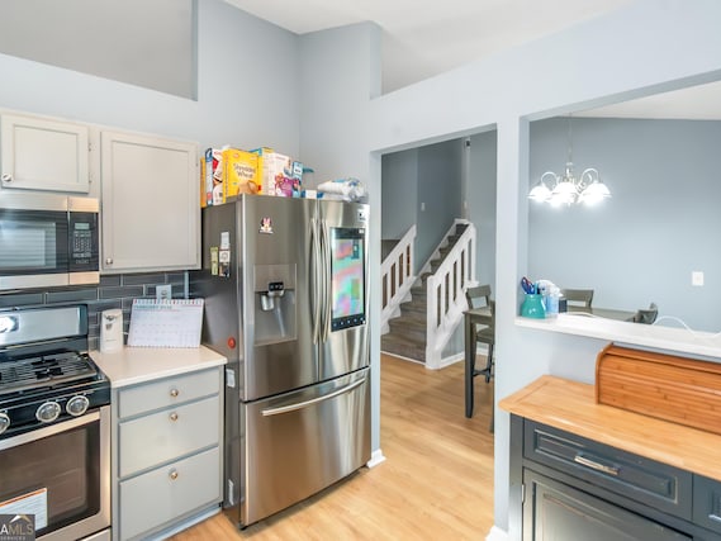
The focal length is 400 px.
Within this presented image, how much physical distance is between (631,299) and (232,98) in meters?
4.26

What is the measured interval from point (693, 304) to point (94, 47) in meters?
5.35

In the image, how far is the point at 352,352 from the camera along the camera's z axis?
8.30 feet

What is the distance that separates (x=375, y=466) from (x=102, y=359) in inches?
72.7

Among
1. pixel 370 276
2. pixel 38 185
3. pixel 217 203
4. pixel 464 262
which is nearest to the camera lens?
pixel 38 185

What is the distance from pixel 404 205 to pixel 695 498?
5.26m

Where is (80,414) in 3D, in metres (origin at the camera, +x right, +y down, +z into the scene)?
(-1.22, 0.63, 1.72)

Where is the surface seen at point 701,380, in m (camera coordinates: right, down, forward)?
(1.20, 0.39, 1.39)

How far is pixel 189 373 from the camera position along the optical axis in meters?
2.06

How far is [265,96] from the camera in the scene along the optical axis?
118 inches

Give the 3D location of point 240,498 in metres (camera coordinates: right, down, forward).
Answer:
(-0.64, 1.22, 2.10)

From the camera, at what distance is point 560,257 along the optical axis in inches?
184

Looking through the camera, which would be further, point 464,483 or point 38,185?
point 464,483

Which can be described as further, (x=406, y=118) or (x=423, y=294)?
(x=423, y=294)

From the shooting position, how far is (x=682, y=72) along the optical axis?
1491mm

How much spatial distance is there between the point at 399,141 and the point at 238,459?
2.08 metres

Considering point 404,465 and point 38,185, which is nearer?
point 38,185

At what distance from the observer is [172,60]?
2.84 metres

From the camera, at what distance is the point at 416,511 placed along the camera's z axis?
90.2 inches

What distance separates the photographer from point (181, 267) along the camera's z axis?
7.59 feet

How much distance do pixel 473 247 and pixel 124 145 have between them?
4.24 metres

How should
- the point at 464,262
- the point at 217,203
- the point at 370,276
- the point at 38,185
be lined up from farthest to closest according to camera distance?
1. the point at 464,262
2. the point at 370,276
3. the point at 217,203
4. the point at 38,185

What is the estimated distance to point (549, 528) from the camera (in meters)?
1.56
